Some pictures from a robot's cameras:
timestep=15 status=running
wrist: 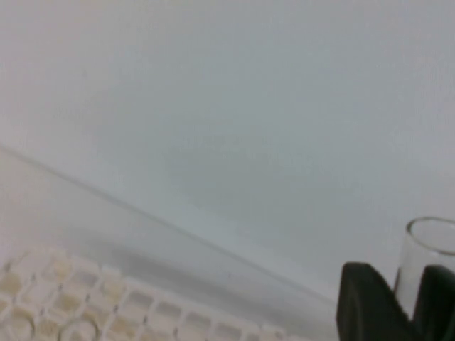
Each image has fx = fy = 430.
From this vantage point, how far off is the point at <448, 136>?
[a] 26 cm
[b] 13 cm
a
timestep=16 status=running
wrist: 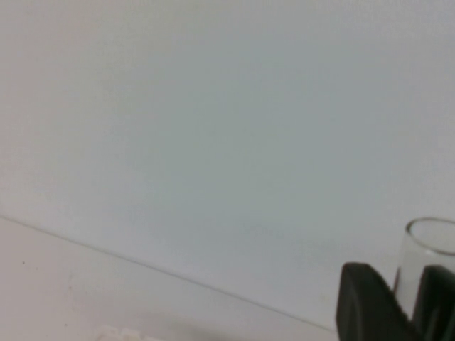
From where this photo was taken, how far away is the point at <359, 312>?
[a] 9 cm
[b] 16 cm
a
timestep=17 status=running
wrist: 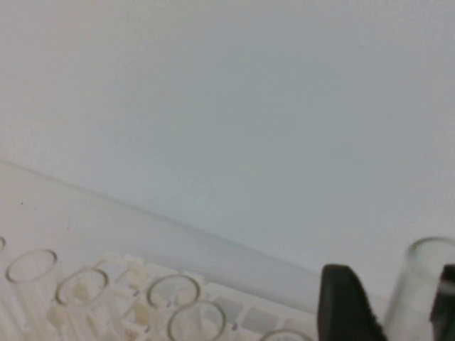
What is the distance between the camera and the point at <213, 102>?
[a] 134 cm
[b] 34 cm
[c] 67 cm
b
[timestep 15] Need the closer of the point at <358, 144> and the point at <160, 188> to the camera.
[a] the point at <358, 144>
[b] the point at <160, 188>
a
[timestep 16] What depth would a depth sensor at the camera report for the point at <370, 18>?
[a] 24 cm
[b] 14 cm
a
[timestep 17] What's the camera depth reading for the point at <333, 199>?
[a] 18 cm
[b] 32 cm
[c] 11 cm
b
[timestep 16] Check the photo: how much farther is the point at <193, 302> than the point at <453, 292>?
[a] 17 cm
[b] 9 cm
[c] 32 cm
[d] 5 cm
c
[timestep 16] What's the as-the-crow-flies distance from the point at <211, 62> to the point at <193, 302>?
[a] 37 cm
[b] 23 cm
b
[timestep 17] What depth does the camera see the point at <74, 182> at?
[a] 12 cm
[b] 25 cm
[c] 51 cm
c
